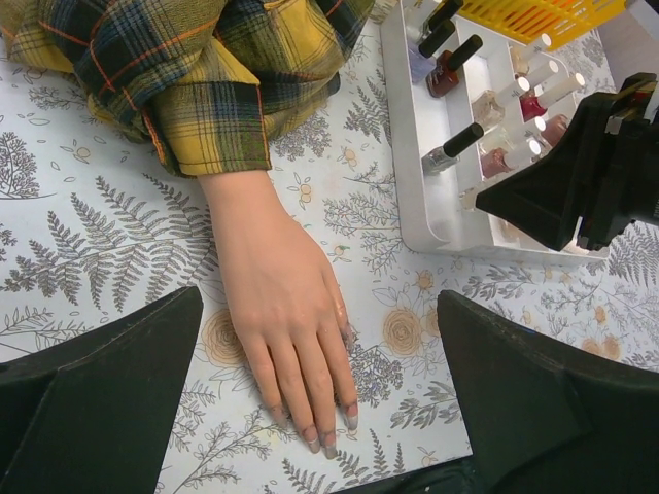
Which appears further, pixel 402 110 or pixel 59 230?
pixel 402 110

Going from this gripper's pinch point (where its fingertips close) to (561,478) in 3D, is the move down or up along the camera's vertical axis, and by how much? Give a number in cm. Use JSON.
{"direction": "down", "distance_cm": 2.4}

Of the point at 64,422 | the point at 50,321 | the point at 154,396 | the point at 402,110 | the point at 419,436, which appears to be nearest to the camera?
the point at 64,422

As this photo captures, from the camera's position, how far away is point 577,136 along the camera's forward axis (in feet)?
0.779

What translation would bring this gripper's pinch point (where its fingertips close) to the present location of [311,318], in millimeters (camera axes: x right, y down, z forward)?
(-5, 28, 125)

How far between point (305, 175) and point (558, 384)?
287 mm

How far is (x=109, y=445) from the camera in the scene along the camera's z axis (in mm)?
89

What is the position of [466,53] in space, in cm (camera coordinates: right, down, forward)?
(14.2, -19.3, 39.1)

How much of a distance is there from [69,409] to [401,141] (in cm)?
35.3

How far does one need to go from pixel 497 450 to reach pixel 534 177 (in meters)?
0.226

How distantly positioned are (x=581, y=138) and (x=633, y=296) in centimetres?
39.1

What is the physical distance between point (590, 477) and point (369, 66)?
0.408 meters

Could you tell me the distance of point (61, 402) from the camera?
73 mm

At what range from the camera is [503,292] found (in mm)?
409

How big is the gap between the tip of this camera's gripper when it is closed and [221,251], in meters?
0.130

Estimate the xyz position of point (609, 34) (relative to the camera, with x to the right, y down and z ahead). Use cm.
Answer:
(50.0, -37.6, 69.3)

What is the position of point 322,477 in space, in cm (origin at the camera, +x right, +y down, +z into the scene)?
(0.1, 16.0, 28.3)

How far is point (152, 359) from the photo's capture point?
0.362ft

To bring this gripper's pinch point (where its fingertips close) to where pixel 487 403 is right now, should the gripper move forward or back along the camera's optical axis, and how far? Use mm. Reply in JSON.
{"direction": "back", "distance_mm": 44}

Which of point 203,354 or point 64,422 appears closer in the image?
point 64,422

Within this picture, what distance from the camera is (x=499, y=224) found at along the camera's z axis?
16.94 inches

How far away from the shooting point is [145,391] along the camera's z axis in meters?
0.106

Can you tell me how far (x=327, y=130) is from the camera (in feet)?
1.193

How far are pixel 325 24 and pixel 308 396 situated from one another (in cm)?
27.9

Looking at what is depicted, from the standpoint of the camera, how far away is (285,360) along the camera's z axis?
26.8 centimetres

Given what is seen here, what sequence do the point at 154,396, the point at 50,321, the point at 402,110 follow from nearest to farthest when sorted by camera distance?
1. the point at 154,396
2. the point at 50,321
3. the point at 402,110

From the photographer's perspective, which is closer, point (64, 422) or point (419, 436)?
point (64, 422)
